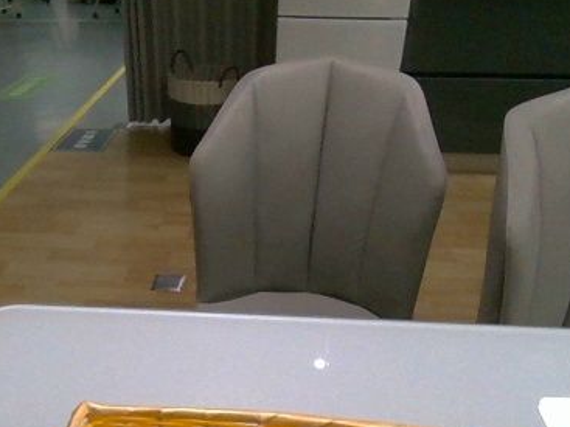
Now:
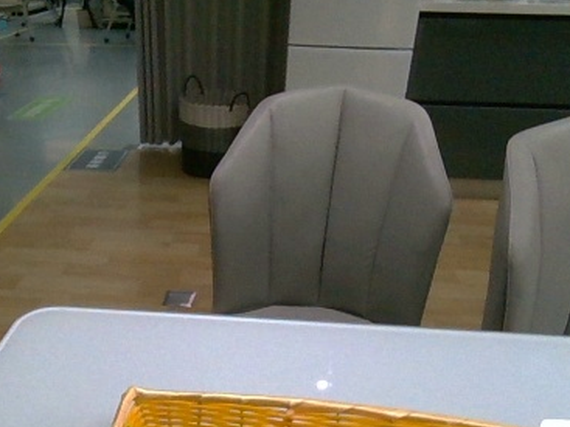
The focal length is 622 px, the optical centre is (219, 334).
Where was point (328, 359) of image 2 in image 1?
[310, 358]
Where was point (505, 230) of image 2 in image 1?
[503, 212]
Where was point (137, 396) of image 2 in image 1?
[89, 413]
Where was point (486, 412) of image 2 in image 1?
[482, 416]
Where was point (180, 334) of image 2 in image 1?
[151, 332]
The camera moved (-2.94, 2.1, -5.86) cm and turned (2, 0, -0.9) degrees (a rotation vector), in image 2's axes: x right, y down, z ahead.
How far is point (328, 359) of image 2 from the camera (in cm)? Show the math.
Same point in image 1: (310, 358)
Lens distortion: small
Without the rotation = (310, 358) rotated by (-2, 0, 0.9) degrees = (310, 381)
Shift in y = 381 − 359 = 22 px
Pixels from centre = 381 − 334 = 47 px
Depth = (focal length × move down − pixels from centre × move ahead) ÷ shift = (622 × 2.1 − 47 × (-5.86)) ÷ 22 = (1306.2 − (-275.42)) ÷ 22 = 1581.62 ÷ 22 = 71.9 cm
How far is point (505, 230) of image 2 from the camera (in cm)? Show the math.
Same point in image 1: (503, 212)
Lens distortion: small
Without the rotation = (503, 212) rotated by (-2, 0, 0.9) degrees = (503, 239)
Shift in y = 239 − 230 = 9 px, too small to triangulate
Estimated depth ≈ 94.2 cm
